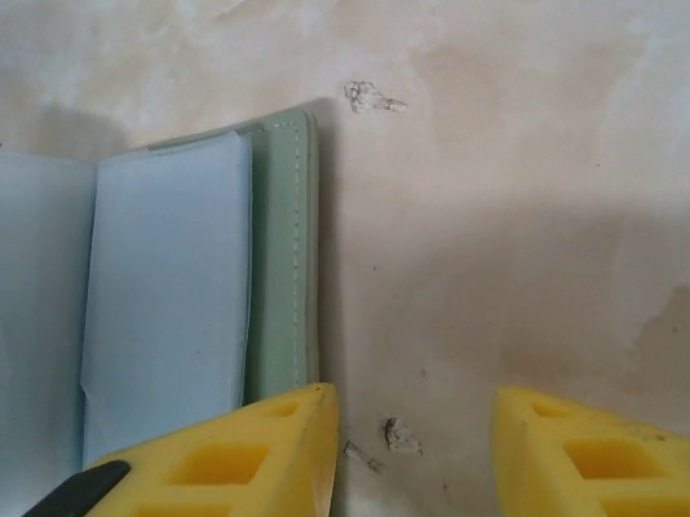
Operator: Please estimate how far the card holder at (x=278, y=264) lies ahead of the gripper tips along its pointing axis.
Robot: The card holder at (x=278, y=264): 0.028 m.
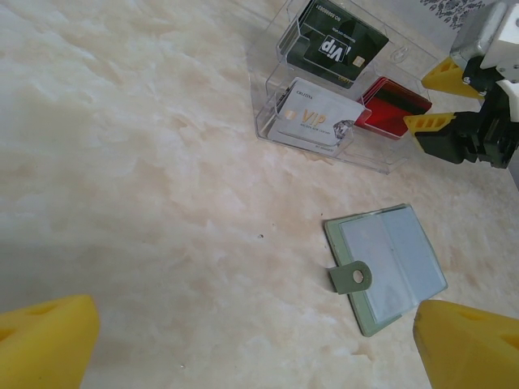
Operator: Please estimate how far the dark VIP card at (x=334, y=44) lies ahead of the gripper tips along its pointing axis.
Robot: The dark VIP card at (x=334, y=44): 0.246 m.
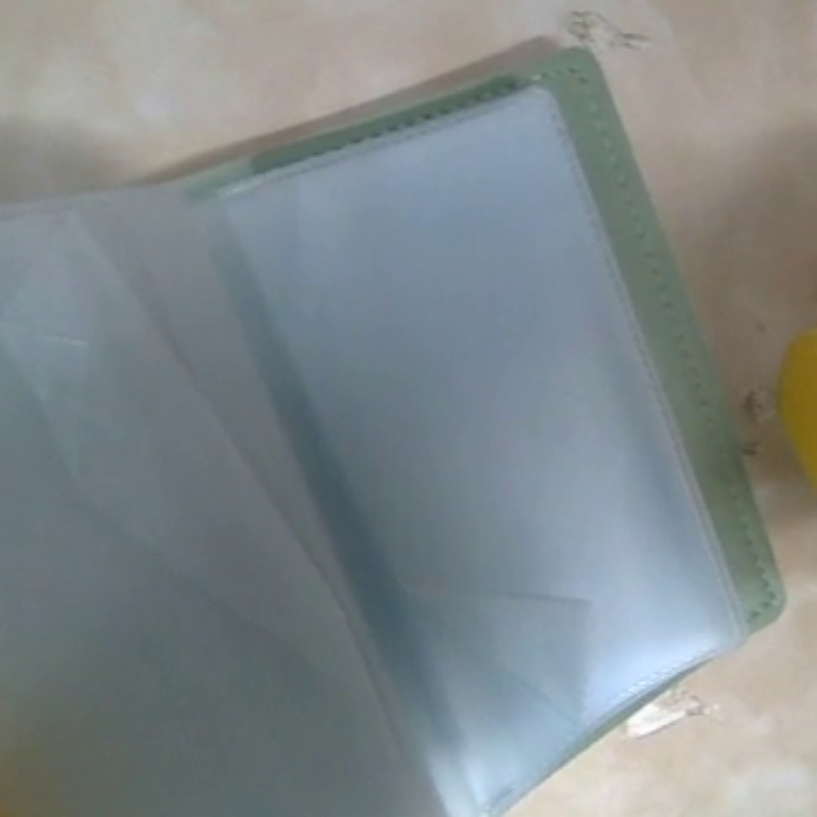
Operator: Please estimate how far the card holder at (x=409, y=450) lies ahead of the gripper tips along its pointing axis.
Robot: The card holder at (x=409, y=450): 0.050 m.
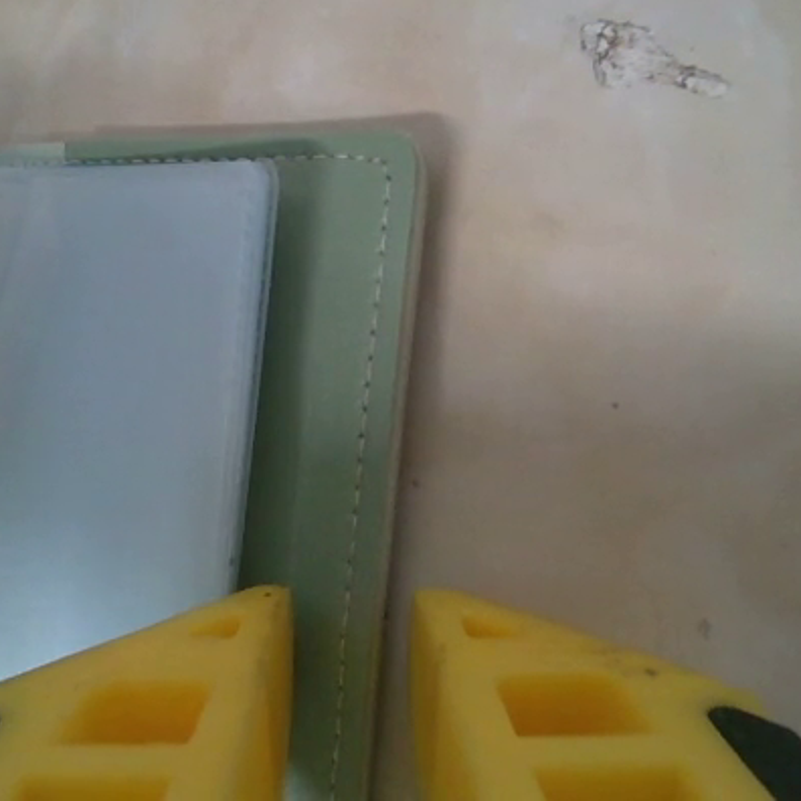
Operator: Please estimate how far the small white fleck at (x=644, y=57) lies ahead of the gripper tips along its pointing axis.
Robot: The small white fleck at (x=644, y=57): 0.021 m.
